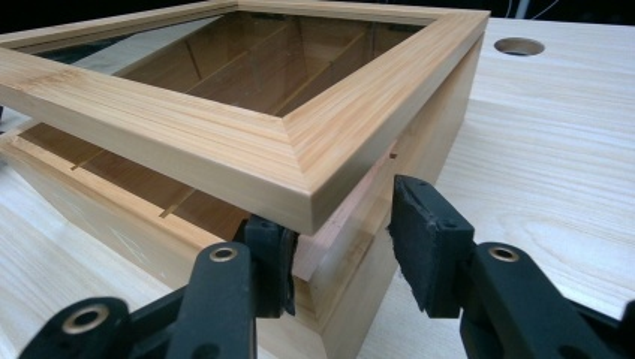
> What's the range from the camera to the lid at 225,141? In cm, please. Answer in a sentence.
The lid at 225,141 lies at roughly 8.2 centimetres from the camera.
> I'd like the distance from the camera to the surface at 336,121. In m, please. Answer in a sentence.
Looking through the camera, the surface at 336,121 is about 0.088 metres away.
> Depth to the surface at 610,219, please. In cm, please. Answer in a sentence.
The distance from the camera to the surface at 610,219 is 19.4 centimetres.
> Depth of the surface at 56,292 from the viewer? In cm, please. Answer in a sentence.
From the viewpoint of this photo, the surface at 56,292 is 20.0 centimetres away.
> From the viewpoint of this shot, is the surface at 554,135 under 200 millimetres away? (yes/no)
no
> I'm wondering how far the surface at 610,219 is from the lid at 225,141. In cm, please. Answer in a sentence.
In the real scene, the lid at 225,141 and the surface at 610,219 are separated by 23.2 centimetres, point to point.
